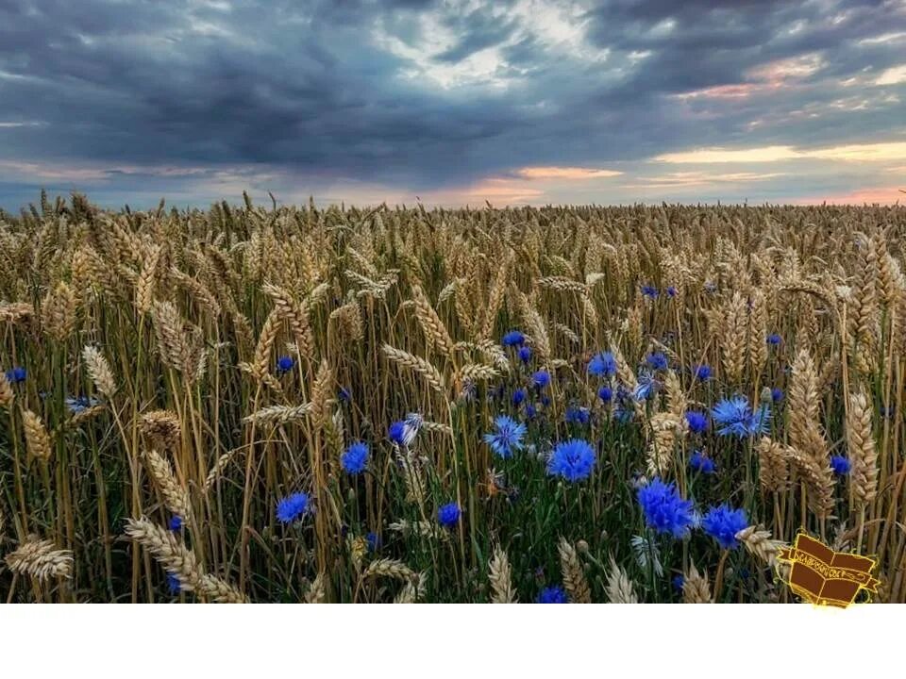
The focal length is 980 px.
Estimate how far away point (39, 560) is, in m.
0.630
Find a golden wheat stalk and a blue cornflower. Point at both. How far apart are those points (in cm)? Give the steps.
Golden wheat stalk: pixel (180, 561), depth ≈ 61.4 cm
Blue cornflower: pixel (665, 508), depth ≈ 65.1 cm
Gap across the image ≈ 31.2 cm
Depth gap = 65.1 - 61.4 = 3.7 cm
Distance = sqrt(gap across the image^2 + depth gap^2) = sqrt(31.2^2 + 3.7^2) = 31.4 cm
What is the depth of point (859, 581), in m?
0.645
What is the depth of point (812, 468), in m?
0.603
